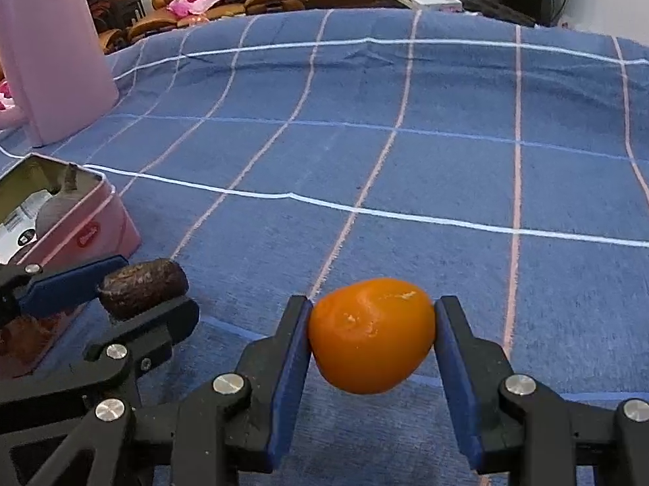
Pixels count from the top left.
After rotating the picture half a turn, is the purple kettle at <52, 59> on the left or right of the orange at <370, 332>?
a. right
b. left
a.
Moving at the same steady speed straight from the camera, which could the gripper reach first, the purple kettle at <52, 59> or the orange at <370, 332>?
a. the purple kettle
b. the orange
b.
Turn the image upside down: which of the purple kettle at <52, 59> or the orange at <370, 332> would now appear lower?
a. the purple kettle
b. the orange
a.
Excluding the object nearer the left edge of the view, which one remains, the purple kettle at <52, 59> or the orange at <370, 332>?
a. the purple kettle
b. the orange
b.
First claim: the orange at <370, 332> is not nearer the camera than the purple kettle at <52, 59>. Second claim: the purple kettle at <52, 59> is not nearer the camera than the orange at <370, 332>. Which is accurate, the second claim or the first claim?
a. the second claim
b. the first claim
a.
